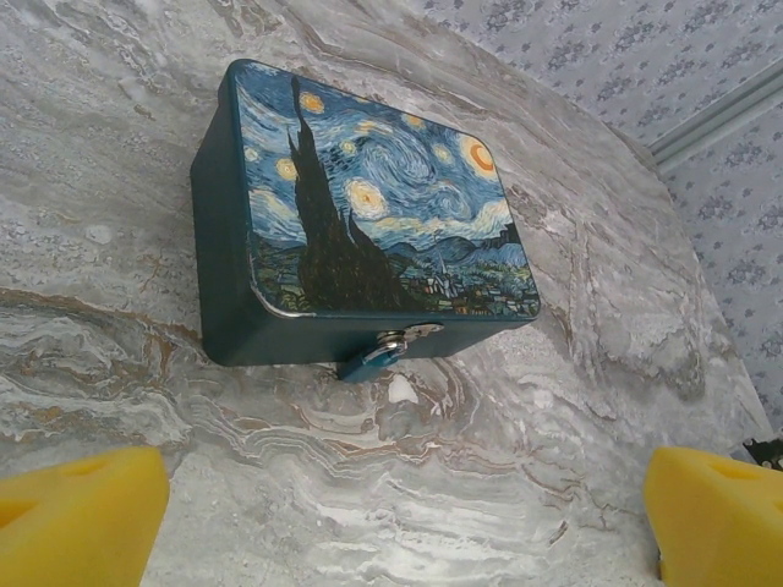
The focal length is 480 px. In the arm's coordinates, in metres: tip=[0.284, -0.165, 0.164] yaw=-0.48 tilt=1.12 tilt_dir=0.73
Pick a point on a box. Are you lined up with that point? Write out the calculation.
Box: pixel (367, 196)
Going straight down, the gripper lands at: (192, 534)
Offset right in the image: about 0.030 m
Offset up in the image: about 0.142 m
Image right, in the arm's axes = (cos(yaw), sin(yaw)) = (cos(-0.48), sin(-0.48)) = (0.887, -0.462)
Image up, in the arm's axes = (-sin(yaw), cos(yaw)) = (0.462, 0.887)
Move = offset right * image right + offset up * image up = 0.030 * (0.887, -0.462) + 0.142 * (0.462, 0.887) = (0.092, 0.112) m
New position = tip + move = (0.284, -0.165) + (0.092, 0.112) = (0.376, -0.053) m
Length of the move = sqrt(0.092^2 + 0.112^2) = 0.145 m
Lined up (within 0.02 m)? 0.145 >= 0.02, so no
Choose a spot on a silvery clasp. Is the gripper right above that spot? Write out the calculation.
Silvery clasp: pixel (410, 334)
Going straight down, the gripper lands at: (192, 534)
Offset right in the image: about 0.069 m
Offset up in the image: about 0.088 m
Image right, in the arm's axes = (cos(yaw), sin(yaw)) = (cos(-0.48), sin(-0.48)) = (0.887, -0.462)
Image up, in the arm's axes = (-sin(yaw), cos(yaw)) = (0.462, 0.887)
Move = offset right * image right + offset up * image up = 0.069 * (0.887, -0.462) + 0.088 * (0.462, 0.887) = (0.102, 0.046) m
New position = tip + move = (0.284, -0.165) + (0.102, 0.046) = (0.386, -0.119) m
Length of the move = sqrt(0.102^2 + 0.046^2) = 0.112 m
Lined up (within 0.02 m)? 0.112 >= 0.02, so no
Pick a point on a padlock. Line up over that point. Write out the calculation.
Padlock: pixel (367, 361)
Going straight down, the gripper lands at: (192, 534)
Offset right in the image: about 0.063 m
Offset up in the image: about 0.084 m
Image right, in the arm's axes = (cos(yaw), sin(yaw)) = (cos(-0.48), sin(-0.48)) = (0.887, -0.462)
Image up, in the arm's axes = (-sin(yaw), cos(yaw)) = (0.462, 0.887)
Move = offset right * image right + offset up * image up = 0.063 * (0.887, -0.462) + 0.084 * (0.462, 0.887) = (0.095, 0.045) m
New position = tip + move = (0.284, -0.165) + (0.095, 0.045) = (0.379, -0.120) m
Length of the move = sqrt(0.095^2 + 0.045^2) = 0.105 m
Lined up already (within 0.02 m)? 0.105 >= 0.02, so no
